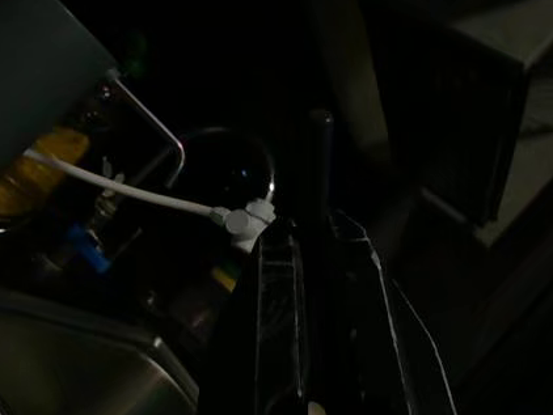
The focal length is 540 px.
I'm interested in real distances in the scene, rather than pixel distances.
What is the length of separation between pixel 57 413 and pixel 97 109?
1.339 ft

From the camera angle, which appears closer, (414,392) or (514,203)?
(414,392)

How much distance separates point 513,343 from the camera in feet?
3.226

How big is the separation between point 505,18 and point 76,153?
0.502m

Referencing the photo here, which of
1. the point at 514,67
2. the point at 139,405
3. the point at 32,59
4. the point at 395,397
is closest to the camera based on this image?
the point at 395,397

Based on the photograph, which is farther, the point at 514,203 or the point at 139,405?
the point at 514,203

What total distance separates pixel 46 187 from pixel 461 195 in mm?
680

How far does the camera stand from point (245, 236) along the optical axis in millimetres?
571

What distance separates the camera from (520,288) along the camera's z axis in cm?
103.5

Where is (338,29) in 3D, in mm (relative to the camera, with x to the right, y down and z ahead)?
(93, -270, 787)

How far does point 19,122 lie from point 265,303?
41.5 centimetres

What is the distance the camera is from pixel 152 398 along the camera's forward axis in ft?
2.452

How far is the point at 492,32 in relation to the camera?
0.587 metres

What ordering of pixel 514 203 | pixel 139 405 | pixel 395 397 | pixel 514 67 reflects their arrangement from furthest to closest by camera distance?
1. pixel 514 203
2. pixel 139 405
3. pixel 514 67
4. pixel 395 397

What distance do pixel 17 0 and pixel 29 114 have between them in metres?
0.090

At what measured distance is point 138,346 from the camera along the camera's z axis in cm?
76.7

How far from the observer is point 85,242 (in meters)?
0.621

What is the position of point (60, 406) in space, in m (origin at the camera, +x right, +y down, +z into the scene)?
(-0.279, 0.256, 0.695)

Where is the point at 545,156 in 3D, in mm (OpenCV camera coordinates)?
(525, -101, 1038)

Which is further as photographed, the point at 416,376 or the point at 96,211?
the point at 96,211

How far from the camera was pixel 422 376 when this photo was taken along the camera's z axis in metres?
0.069

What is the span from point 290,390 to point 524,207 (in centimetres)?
108.6

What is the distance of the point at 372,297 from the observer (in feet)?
0.253
